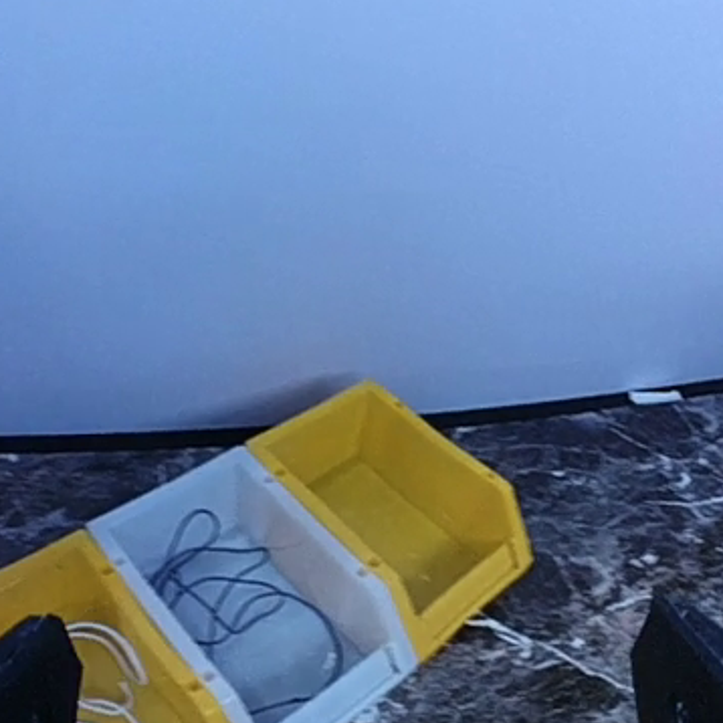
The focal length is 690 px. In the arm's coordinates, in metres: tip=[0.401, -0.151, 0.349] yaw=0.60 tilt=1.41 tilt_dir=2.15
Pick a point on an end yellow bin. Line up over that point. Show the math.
End yellow bin: at (406, 499)
Spot straight below the gripper: below the picture
Gap right in the picture ~ 0.085 m
Gap up in the picture ~ 0.301 m
Picture right, in the arm's axes = (cos(yaw), sin(yaw)) = (cos(0.60), sin(0.60)) = (0.825, 0.565)
Picture up, in the arm's axes = (-sin(yaw), cos(yaw)) = (-0.565, 0.825)
Move = gap right * picture right + gap up * picture up = 0.085 * (0.825, 0.565) + 0.301 * (-0.565, 0.825) = (-0.100, 0.296) m
Target = tip + move = (0.401, -0.151) + (-0.100, 0.296) = (0.301, 0.145) m
Distance to move = sqrt((-0.100)**2 + 0.296**2) = 0.312 m
Lined up already (within 0.02 m)? 0.312 >= 0.02, so no
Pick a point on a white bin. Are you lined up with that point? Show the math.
White bin: at (281, 661)
Spot straight below the gripper: below the picture
Gap right in the picture ~ -0.004 m
Gap up in the picture ~ 0.158 m
Picture right, in the arm's axes = (cos(yaw), sin(yaw)) = (cos(0.60), sin(0.60)) = (0.825, 0.565)
Picture up, in the arm's axes = (-sin(yaw), cos(yaw)) = (-0.565, 0.825)
Move = gap right * picture right + gap up * picture up = -0.004 * (0.825, 0.565) + 0.158 * (-0.565, 0.825) = (-0.093, 0.128) m
Target = tip + move = (0.401, -0.151) + (-0.093, 0.128) = (0.308, -0.023) m
Distance to move = sqrt((-0.093)**2 + 0.128**2) = 0.158 m
Lined up (within 0.02 m)? 0.158 >= 0.02, so no
